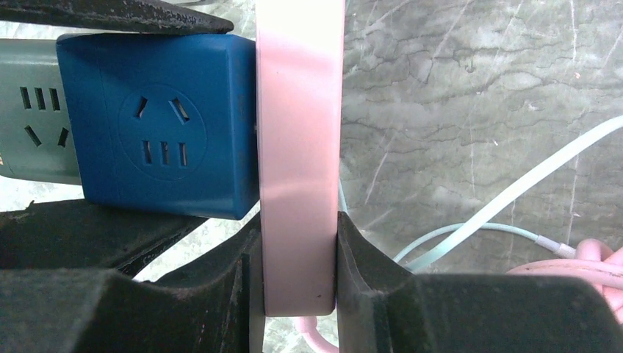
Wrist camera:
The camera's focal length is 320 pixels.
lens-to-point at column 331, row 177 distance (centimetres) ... 10.3
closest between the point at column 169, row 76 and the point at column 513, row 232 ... point at column 169, row 76
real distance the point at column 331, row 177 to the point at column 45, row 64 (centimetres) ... 10.3
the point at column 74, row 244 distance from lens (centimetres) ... 9.7
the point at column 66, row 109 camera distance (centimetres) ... 11.0
